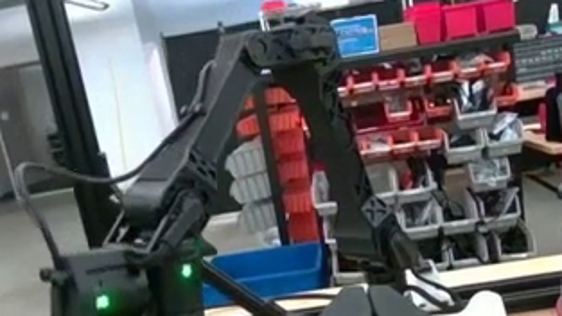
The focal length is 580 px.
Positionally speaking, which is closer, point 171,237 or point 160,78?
point 171,237

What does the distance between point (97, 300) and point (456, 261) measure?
2.13 m

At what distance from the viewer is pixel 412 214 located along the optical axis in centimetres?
233.8

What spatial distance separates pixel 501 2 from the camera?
2.23m

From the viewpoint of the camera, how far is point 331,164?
27.96 inches

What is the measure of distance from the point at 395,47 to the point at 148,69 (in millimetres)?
3429

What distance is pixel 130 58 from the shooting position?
524.6cm

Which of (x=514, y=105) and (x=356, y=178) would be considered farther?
(x=514, y=105)

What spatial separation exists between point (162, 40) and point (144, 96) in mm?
507

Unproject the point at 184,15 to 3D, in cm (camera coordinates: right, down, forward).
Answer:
(-84.2, -123.6, 526.8)

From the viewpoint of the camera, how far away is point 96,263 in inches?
18.76

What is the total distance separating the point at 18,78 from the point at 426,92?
4210mm

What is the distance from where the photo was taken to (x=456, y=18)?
7.338ft

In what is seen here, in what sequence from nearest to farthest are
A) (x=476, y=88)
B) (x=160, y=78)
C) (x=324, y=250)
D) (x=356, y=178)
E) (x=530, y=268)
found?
(x=356, y=178) < (x=530, y=268) < (x=476, y=88) < (x=324, y=250) < (x=160, y=78)

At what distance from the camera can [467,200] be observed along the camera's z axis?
2.34m

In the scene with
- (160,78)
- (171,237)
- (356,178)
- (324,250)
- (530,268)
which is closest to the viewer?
(171,237)

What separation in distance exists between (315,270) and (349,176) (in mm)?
1814

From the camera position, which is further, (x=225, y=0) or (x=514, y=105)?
(x=225, y=0)

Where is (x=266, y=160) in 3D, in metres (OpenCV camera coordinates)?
(-0.065, 0.018, 2.760)

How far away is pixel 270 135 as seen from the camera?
2732mm

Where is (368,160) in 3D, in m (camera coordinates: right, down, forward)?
(0.354, 0.014, 2.330)

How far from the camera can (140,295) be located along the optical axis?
487 millimetres

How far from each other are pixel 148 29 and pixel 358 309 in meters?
5.44
